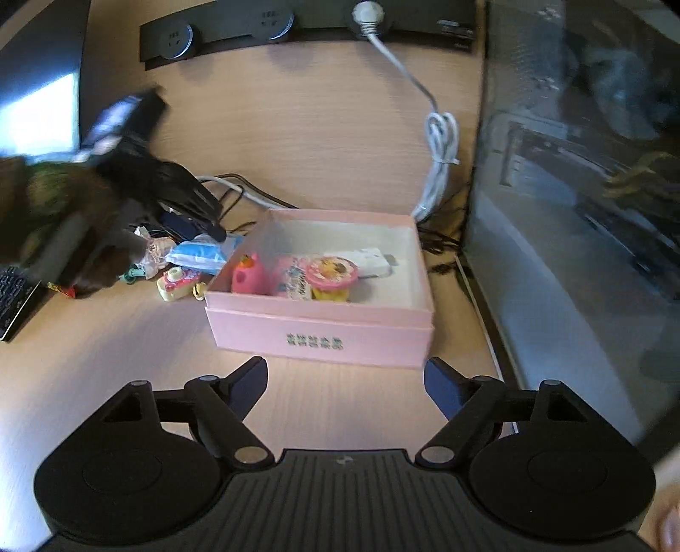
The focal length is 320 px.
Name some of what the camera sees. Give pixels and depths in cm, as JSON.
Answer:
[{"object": "round pink-lidded cup", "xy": [331, 271], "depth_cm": 33.1}, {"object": "pink toy", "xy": [248, 276], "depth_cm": 29.5}, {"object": "blue packet", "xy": [199, 253], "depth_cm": 34.9}, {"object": "white adapter", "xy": [369, 261], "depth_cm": 39.9}, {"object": "pink box", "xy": [323, 336], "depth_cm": 26.5}]

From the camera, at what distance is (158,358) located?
278 mm

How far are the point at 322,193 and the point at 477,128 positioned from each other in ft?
0.791

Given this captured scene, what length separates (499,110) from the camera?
0.877 ft

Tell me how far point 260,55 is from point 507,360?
0.475 metres

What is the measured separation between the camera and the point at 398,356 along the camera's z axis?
0.266 meters

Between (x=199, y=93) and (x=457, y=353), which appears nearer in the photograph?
(x=457, y=353)

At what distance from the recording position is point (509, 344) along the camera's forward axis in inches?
9.76

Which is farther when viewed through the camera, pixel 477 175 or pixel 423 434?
pixel 477 175

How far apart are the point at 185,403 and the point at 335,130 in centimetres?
41.3

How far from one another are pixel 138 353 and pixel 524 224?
39.5 cm

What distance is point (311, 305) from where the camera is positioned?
0.251 metres

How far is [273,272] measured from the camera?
369 millimetres

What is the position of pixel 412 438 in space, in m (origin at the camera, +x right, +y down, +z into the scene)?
(0.051, 0.116, 0.224)

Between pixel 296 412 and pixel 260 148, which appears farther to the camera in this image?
pixel 260 148

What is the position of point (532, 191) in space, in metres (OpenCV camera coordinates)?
(0.151, -0.080, 0.218)

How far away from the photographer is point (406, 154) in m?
0.412

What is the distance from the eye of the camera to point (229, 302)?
261 mm
